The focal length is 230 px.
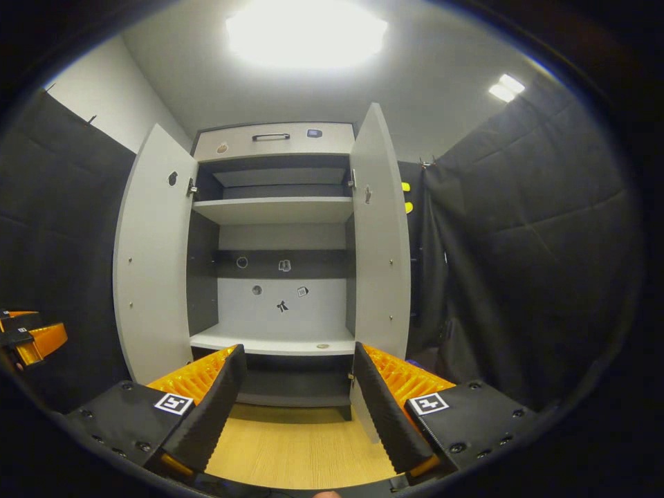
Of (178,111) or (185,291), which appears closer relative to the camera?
(185,291)

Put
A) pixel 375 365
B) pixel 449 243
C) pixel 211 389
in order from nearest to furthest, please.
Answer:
pixel 211 389
pixel 375 365
pixel 449 243

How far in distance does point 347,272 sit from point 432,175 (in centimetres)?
90.8

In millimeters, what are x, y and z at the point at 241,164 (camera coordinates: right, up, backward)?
(-266, 295, -585)

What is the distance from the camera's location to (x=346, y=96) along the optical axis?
1.285 m

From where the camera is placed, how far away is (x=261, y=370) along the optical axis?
23.24 inches

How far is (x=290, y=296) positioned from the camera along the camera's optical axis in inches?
31.22

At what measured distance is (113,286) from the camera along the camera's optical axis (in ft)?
0.747

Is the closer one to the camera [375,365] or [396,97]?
[375,365]

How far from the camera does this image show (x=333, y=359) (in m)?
0.637

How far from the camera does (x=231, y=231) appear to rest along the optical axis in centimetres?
78.4

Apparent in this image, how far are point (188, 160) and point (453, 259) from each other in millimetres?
1264

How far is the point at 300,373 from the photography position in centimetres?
59.6

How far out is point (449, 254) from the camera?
1.118 metres

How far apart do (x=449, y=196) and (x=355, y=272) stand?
83.0 centimetres

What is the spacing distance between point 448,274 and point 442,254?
13.3 centimetres

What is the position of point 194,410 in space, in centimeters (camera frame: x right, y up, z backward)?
(-5.1, -7.3, -5.2)

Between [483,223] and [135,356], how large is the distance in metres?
1.279

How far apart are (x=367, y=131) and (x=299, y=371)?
2.542 ft

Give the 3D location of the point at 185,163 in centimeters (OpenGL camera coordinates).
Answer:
(-37.5, 26.3, -45.1)

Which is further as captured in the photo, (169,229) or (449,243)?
(449,243)

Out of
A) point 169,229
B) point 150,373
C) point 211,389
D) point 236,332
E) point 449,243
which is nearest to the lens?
point 211,389

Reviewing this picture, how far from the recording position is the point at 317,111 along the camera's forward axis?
1470mm
